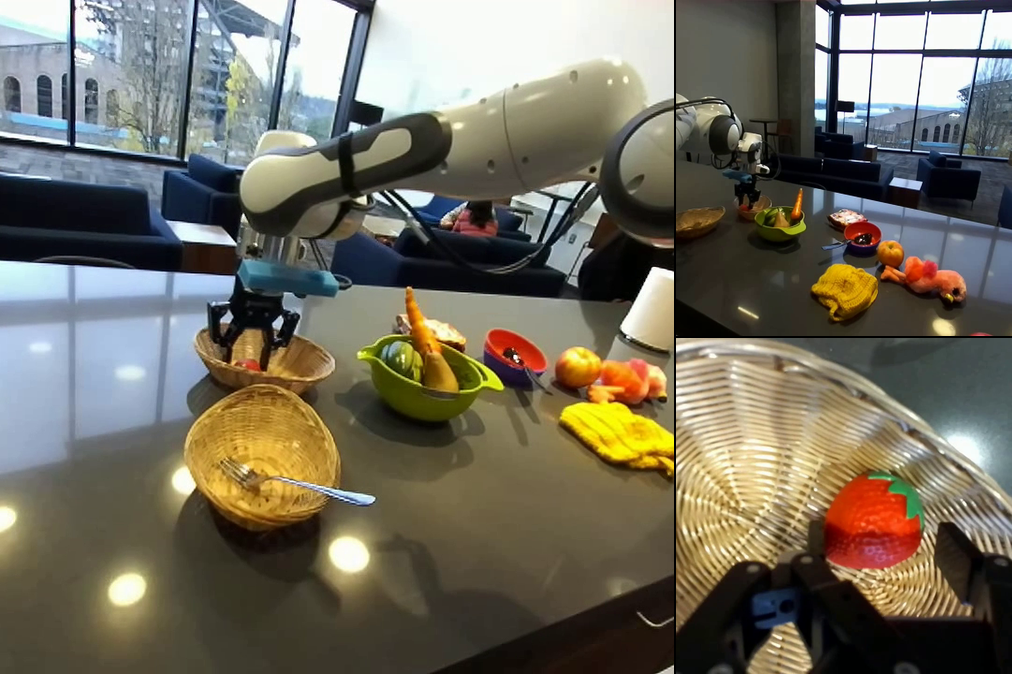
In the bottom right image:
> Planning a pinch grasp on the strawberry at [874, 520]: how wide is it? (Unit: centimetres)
4.6 cm, roughly.
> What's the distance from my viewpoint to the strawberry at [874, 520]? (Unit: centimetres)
It's 15.0 cm away.
